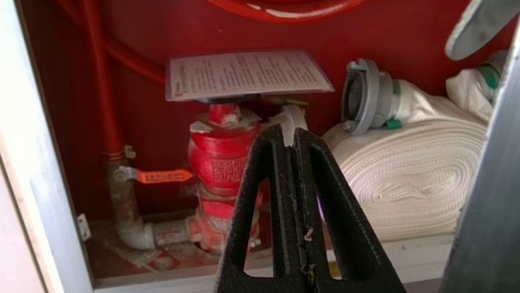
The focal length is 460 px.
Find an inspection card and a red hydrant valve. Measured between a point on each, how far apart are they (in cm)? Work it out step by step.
Inspection card: at (243, 74), depth ≈ 58.7 cm
Red hydrant valve: at (219, 160), depth ≈ 61.1 cm
Difference across the image ≈ 11.5 cm
Depth difference = 61.1 - 58.7 = 2.4 cm
Distance = √(difference across the image² + depth difference²) = √(11.5² + 2.4²) = 11.7 cm
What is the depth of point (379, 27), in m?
0.68
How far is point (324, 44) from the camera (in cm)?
68.1
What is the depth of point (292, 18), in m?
0.53
